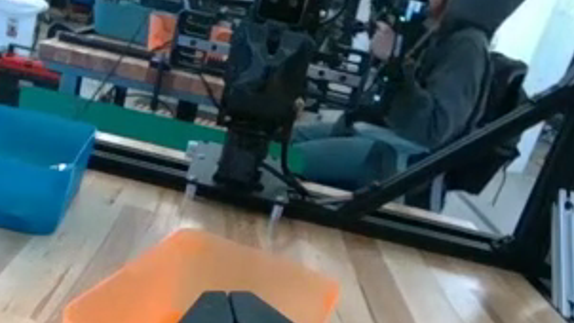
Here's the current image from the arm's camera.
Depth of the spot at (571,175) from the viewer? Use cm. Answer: Close to 77.6 cm.
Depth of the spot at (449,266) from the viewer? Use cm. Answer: Close to 75.3 cm.
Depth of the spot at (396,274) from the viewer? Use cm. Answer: Close to 68.5 cm.
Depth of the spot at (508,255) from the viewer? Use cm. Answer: Close to 80.1 cm.
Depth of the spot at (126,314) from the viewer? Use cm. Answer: Close to 39.2 cm.
